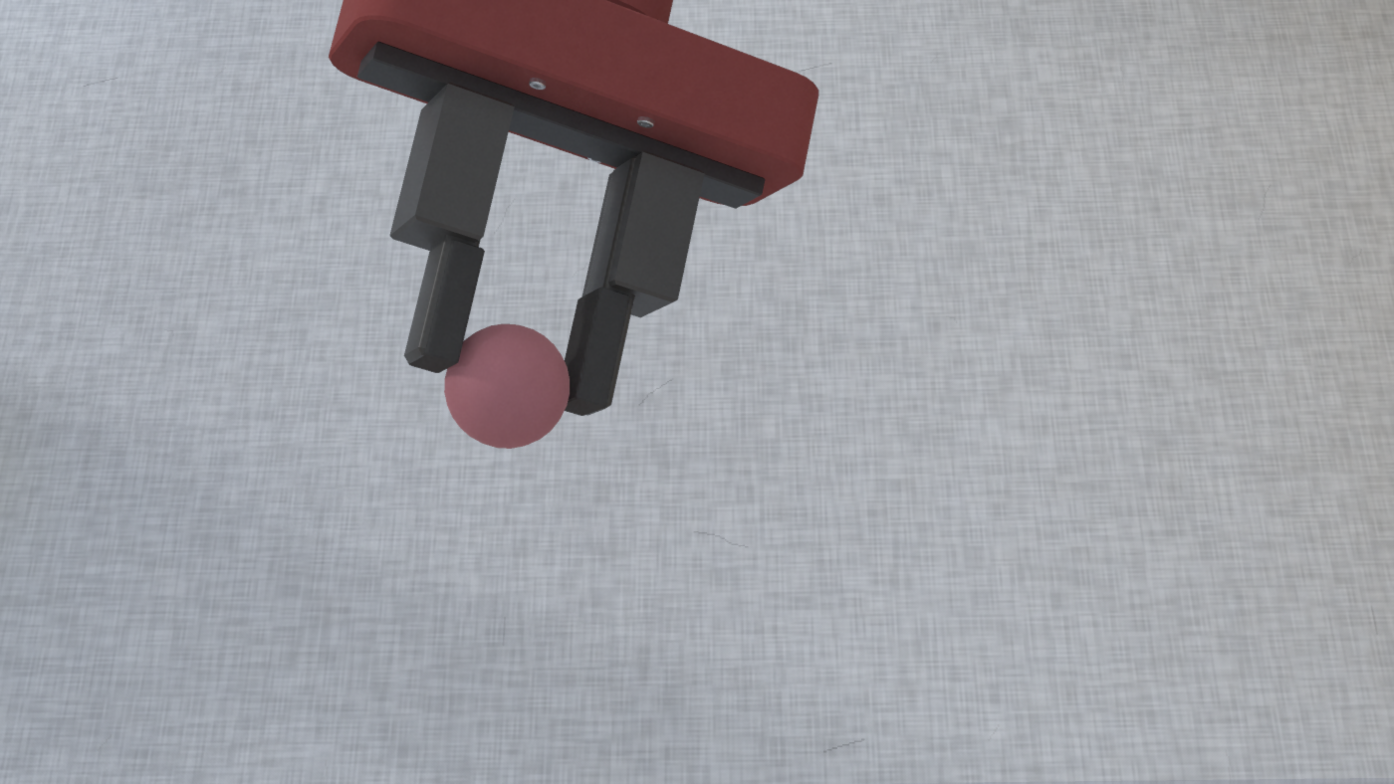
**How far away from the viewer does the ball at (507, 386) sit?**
The ball at (507, 386) sits about 540 mm away.

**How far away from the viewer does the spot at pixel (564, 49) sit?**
The spot at pixel (564, 49) sits about 550 mm away.

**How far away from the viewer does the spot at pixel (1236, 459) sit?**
The spot at pixel (1236, 459) sits about 749 mm away.

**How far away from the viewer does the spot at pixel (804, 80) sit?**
The spot at pixel (804, 80) sits about 581 mm away.

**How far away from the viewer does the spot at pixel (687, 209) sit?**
The spot at pixel (687, 209) sits about 574 mm away.

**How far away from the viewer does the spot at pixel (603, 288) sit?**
The spot at pixel (603, 288) sits about 564 mm away.

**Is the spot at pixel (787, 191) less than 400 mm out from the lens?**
nope

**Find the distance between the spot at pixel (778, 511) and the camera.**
That's 743 mm.

